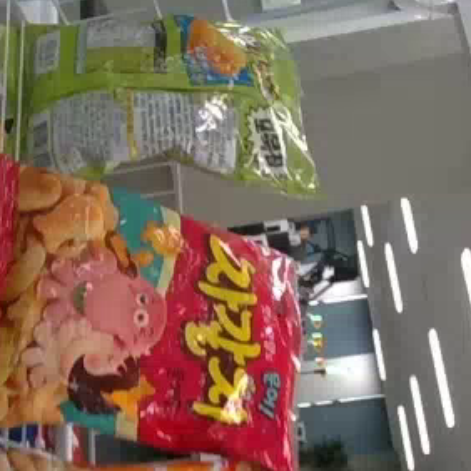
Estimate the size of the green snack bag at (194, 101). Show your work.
Physical span ≈ 21.5 cm
Edge pixels: (8, 84), (299, 111)
Span in the image = sqrt((299 - 8)^2 + (111 - 84)^2) = 292 px
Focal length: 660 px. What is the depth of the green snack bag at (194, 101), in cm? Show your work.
Distance from the camera = focal length * physical span / span in the image = 660 * 21.5 / 292 = 48.6 cm
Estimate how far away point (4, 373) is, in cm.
36.1
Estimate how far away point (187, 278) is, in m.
0.428
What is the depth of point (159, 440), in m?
0.387
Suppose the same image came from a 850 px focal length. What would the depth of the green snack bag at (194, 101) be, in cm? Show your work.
Distance from the camera = focal length * physical span / span in the image = 850 * 21.5 / 292 = 62.6 cm
